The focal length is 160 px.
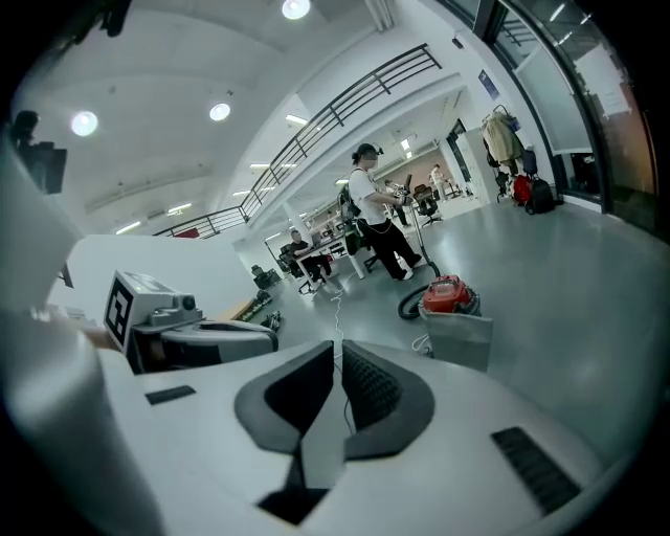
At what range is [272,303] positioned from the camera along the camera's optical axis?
13.104 feet

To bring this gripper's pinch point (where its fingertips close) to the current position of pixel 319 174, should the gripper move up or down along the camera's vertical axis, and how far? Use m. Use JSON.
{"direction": "up", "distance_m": 2.544}

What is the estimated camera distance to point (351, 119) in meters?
2.803

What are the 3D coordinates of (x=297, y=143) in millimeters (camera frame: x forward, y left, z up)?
(3757, 1052, 3348)

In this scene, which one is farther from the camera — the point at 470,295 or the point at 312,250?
the point at 312,250

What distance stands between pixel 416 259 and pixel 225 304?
4.284 m

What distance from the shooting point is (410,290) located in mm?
1589

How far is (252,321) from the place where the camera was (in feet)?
10.885

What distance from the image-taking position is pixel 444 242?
2143mm

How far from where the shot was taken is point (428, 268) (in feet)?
5.804

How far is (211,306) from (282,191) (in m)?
3.769

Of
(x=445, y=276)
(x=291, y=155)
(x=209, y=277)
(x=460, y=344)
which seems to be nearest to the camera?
(x=460, y=344)

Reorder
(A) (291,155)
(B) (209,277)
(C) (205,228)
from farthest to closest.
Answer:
1. (C) (205,228)
2. (A) (291,155)
3. (B) (209,277)

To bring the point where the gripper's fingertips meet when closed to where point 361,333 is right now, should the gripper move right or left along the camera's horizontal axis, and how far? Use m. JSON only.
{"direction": "right", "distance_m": 0.251}

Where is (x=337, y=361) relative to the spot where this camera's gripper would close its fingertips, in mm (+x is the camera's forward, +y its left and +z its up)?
(1098, -25, -773)

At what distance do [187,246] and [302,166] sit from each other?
11.640 feet

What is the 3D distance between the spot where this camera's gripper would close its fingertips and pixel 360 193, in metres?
1.680

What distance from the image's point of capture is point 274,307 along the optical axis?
3.585 m

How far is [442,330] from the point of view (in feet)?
1.973

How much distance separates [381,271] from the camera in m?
2.423

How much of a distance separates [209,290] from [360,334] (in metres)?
3.788

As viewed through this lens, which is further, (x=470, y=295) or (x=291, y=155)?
(x=291, y=155)

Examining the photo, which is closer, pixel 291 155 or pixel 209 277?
pixel 209 277

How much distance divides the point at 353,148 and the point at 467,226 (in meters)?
2.981

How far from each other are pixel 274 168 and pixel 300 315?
4554mm

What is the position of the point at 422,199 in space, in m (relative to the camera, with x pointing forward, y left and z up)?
(3.736, -2.310, 1.703)

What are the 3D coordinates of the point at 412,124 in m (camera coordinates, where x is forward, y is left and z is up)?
(3.306, -2.169, 3.905)
